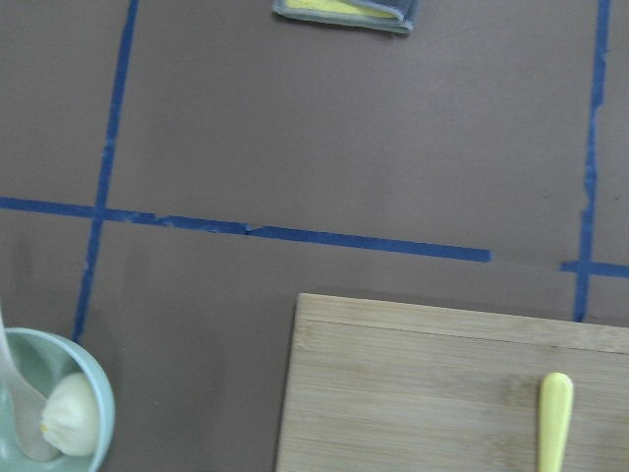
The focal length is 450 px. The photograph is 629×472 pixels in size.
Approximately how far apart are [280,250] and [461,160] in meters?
0.164

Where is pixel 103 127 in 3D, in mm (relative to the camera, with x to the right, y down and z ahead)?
(-181, -92, 388)

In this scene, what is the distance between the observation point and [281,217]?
0.373 m

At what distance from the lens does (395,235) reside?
0.367 m

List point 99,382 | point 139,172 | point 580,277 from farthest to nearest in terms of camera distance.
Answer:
point 139,172 > point 580,277 > point 99,382

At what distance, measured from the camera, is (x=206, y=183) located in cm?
37.9

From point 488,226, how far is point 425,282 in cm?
6.8

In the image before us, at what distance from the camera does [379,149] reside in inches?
14.73

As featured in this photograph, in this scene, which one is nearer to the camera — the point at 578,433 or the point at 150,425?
the point at 578,433

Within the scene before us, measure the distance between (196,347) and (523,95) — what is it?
0.336m

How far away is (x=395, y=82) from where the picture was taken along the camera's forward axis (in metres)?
0.379

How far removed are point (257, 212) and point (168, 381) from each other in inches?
6.02

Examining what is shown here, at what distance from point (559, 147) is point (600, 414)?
0.205m

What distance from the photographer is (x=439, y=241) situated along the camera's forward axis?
0.364 meters

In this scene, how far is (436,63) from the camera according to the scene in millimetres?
379

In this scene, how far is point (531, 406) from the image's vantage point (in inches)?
13.09

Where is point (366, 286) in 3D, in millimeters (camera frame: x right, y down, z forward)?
(40, 42, 364)

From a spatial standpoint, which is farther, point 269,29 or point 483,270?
point 269,29

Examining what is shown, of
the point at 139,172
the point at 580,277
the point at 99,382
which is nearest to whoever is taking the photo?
the point at 99,382

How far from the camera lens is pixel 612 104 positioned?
0.368m

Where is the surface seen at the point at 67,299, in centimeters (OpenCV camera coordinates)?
(-20.5, 5.4, 37.5)

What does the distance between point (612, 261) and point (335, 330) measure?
22.4 centimetres

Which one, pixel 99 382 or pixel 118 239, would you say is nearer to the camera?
pixel 99 382
